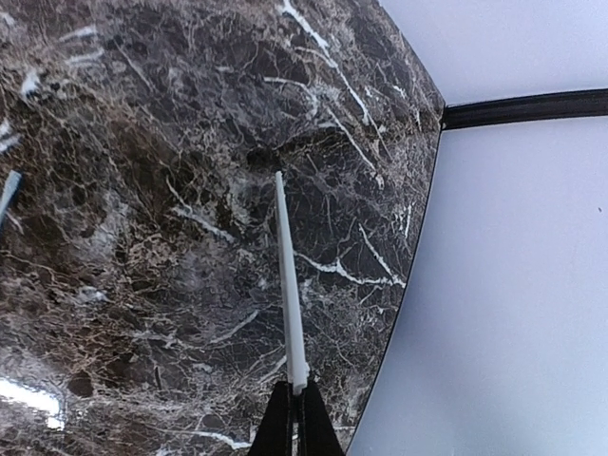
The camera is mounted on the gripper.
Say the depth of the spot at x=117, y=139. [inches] 6.2 inches.
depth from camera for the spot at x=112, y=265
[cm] 16.0 centimetres.
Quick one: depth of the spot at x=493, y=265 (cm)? 36.6 centimetres.
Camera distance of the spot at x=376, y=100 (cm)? 31.7 centimetres.
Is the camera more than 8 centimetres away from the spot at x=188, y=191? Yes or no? Yes.
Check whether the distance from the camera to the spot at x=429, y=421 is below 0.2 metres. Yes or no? No.
